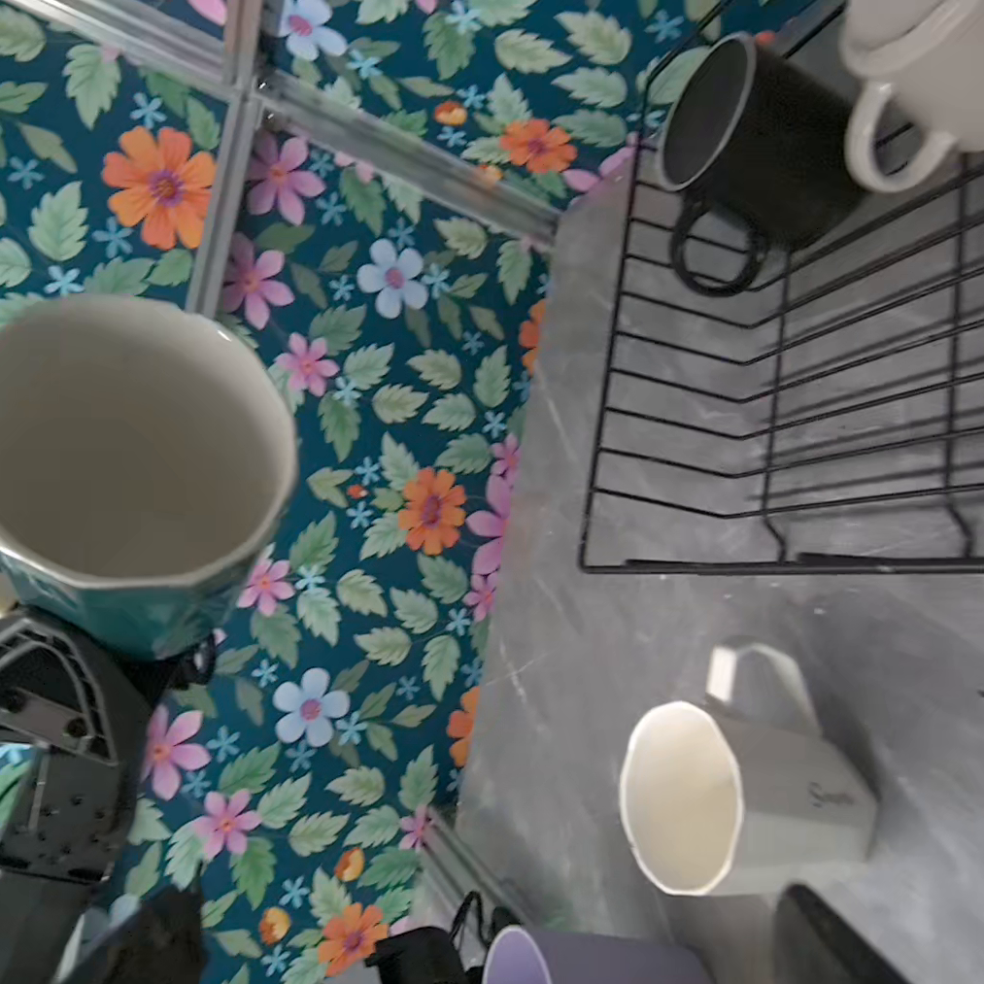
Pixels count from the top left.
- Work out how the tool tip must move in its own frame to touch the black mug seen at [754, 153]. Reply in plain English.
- In the gripper's own frame, the offset from the fingertips to the black mug seen at [754, 153] is 15.9 centimeters right, 10.6 centimeters up and 35.2 centimeters forward.
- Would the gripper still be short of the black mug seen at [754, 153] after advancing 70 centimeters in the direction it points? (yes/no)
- no
